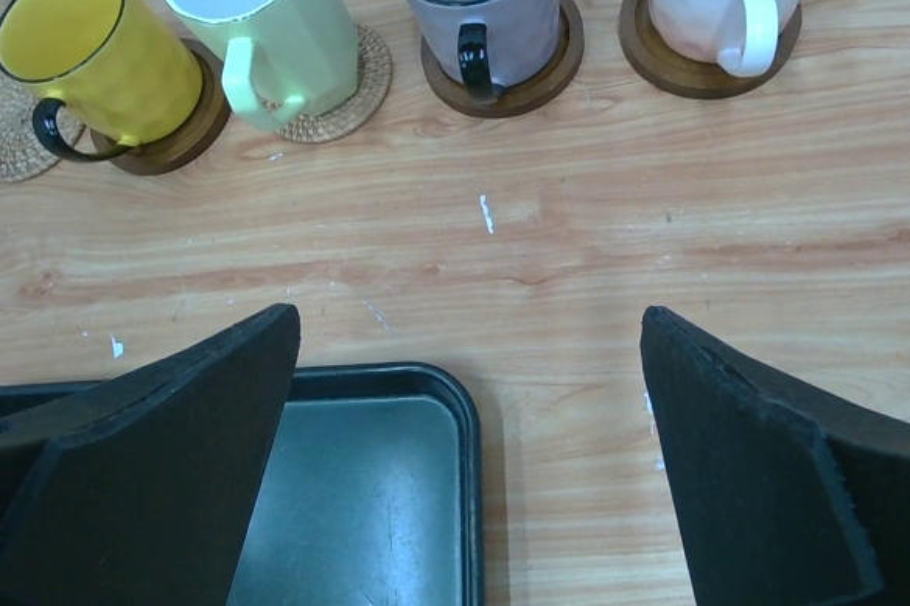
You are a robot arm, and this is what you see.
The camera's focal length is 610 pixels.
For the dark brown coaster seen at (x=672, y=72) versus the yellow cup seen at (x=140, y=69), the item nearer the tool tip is the dark brown coaster.
